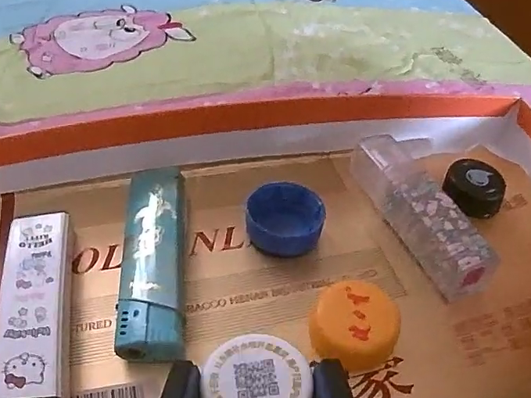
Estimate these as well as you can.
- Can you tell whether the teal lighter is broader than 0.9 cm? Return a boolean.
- true
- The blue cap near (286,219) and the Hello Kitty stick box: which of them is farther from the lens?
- the blue cap
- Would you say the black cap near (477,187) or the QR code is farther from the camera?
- the black cap
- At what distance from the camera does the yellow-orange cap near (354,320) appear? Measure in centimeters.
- 14.9 cm
